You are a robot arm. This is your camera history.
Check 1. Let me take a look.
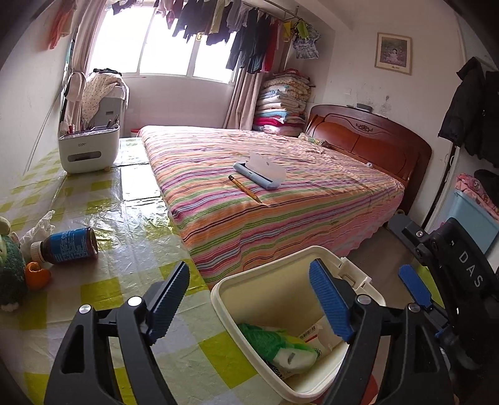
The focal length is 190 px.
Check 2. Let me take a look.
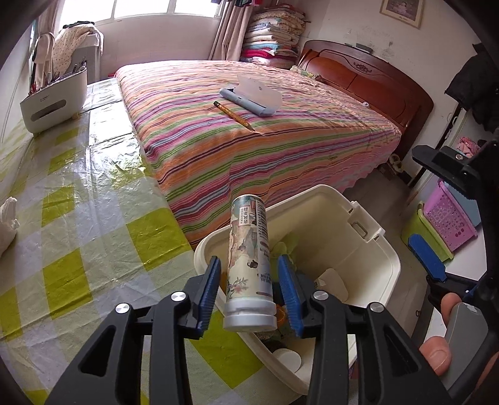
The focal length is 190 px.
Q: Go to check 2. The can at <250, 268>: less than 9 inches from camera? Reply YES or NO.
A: YES
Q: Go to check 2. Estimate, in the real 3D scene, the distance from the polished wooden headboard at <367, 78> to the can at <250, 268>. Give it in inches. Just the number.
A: 89.2
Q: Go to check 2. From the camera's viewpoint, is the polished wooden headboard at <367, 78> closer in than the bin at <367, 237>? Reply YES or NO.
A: NO
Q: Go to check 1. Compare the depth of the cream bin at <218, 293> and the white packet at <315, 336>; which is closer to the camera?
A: cream bin
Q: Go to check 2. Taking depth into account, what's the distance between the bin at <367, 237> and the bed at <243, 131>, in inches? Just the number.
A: 10.3
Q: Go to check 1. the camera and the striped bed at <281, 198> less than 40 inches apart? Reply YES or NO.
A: YES
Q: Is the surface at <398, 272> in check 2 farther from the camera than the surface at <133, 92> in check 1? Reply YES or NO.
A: NO
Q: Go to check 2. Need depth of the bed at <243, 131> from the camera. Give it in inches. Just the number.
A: 12.3
